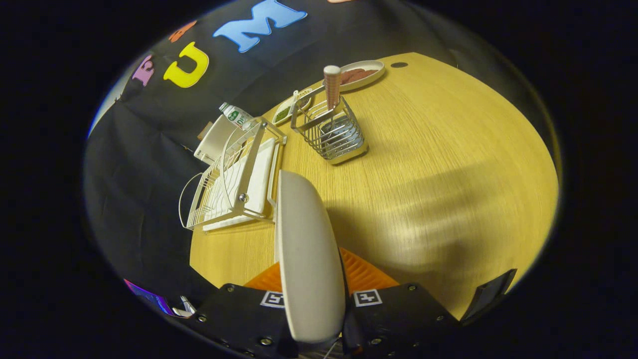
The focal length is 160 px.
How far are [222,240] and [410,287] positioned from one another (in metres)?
0.45

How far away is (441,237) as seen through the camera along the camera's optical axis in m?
0.12

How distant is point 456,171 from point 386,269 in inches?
5.90

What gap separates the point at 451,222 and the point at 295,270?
6.13 inches

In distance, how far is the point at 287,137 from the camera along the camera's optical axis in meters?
0.39

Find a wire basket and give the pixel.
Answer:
[337,134]

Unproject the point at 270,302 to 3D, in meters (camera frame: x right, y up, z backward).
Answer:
(-0.026, -0.067, -0.058)

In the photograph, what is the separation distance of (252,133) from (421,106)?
1.278ft

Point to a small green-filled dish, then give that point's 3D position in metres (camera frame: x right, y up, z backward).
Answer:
(284, 108), at (-0.131, 0.297, -0.482)

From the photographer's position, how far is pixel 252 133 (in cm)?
37.5

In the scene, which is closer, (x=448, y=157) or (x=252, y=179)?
(x=448, y=157)

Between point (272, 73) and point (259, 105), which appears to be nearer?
point (272, 73)

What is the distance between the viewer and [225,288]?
61mm

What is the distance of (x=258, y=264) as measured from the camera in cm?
24.7

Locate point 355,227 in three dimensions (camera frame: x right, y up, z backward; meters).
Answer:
(0.038, -0.058, -0.190)

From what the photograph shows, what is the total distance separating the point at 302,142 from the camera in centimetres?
34.2

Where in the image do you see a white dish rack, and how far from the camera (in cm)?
(234, 174), 46.0 cm

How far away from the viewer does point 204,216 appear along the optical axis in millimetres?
497

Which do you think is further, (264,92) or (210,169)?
(264,92)

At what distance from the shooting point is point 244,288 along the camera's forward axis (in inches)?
2.58

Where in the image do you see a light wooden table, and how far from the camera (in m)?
(449, 164), 0.154 m
